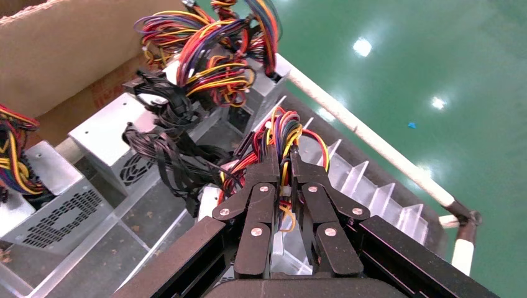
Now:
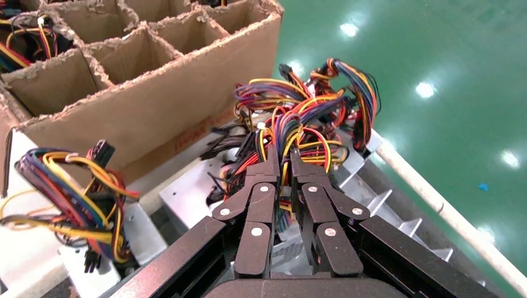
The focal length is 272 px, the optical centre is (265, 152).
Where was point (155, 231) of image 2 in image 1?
[67, 165]
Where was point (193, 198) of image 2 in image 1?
[108, 135]
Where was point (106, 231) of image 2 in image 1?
[1, 157]
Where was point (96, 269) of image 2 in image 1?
[3, 204]
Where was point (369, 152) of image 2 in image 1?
[280, 77]
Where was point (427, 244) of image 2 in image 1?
[349, 163]
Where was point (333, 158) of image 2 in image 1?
[242, 79]
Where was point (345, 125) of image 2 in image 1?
[253, 52]
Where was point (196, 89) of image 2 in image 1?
[96, 30]
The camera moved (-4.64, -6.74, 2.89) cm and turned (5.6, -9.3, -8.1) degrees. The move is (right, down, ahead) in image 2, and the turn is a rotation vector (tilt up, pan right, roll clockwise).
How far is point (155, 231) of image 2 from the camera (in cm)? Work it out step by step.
Match in image 1: (67, 165)
Lens distortion: small
With the camera's turn undone = (67, 165) rotated by (-5.6, 9.3, 8.1) degrees = (125, 167)
Shift in y = 167 - 231 = -64 px
Pixels from centre = 167 - 152 = 15 px
Depth = (focal length × move down - pixels from centre × move ahead) / shift = (272 × (-6.74) - 15 × 2.89) / (-64) = (-1833.28 - 43.35) / (-64) = -1876.63 / (-64) = 29.3 cm
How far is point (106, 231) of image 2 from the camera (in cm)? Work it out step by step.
Match in image 1: (1, 157)
Lens distortion: small
With the camera's turn undone = (1, 157) rotated by (-5.6, 9.3, 8.1) degrees = (75, 152)
Shift in y = 152 - 231 = -79 px
Pixels from centre = 152 - 152 = 0 px
Depth = (focal length × move down - pixels from centre × move ahead) / shift = (272 × (-6.74) - 0 × 2.89) / (-79) = (-1833.28 - 0) / (-79) = -1833.28 / (-79) = 23.2 cm
